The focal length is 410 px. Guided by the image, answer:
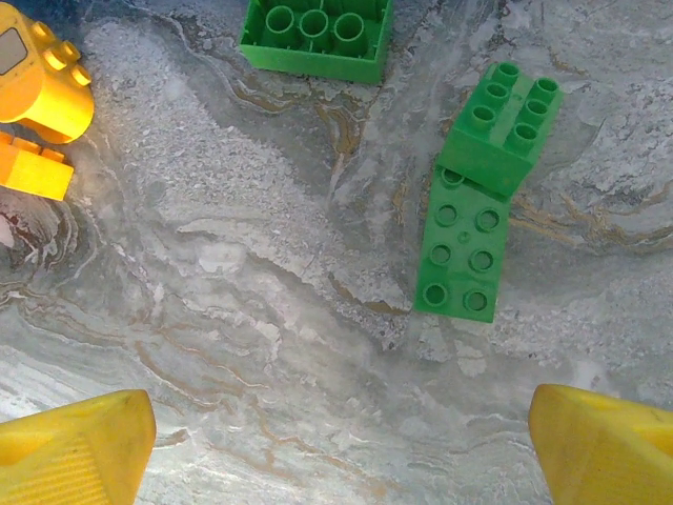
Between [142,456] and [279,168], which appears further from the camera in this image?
[279,168]

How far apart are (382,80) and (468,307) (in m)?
0.113

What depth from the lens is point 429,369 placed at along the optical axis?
7.08 inches

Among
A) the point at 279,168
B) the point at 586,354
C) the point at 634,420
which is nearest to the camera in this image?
the point at 634,420

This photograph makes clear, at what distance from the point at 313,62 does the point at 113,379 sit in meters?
0.183

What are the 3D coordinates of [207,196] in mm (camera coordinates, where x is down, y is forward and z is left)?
(-28, 205, 65)

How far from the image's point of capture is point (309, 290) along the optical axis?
0.192 m

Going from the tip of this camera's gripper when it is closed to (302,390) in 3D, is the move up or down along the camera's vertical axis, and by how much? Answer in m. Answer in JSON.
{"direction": "down", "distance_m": 0.028}

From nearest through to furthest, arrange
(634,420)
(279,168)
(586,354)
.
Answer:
(634,420)
(586,354)
(279,168)

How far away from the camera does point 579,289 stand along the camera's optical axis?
6.76 inches

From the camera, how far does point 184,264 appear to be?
0.204m

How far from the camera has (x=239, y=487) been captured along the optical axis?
0.624 feet

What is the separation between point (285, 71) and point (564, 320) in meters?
0.169

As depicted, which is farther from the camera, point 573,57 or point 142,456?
point 573,57

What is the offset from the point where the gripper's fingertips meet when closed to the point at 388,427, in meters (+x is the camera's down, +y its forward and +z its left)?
(0.042, 0.088, -0.021)

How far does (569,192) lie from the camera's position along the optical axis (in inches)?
6.91

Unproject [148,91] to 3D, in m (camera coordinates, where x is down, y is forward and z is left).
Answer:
(-0.086, 0.215, 0.100)

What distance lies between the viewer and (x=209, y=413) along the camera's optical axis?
0.196m

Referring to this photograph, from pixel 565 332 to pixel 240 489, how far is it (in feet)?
0.531

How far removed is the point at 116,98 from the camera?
0.218m

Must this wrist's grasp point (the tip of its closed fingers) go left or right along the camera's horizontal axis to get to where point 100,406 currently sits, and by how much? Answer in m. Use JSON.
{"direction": "left", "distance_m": 0.048}

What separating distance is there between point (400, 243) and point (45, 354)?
0.193m

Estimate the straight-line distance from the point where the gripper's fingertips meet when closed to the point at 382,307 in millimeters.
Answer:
95

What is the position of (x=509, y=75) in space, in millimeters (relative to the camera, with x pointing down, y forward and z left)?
(-72, 166, -70)

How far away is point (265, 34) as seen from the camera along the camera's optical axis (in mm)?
192

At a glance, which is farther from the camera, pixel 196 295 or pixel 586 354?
pixel 196 295

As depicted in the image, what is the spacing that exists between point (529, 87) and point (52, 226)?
24.3 centimetres
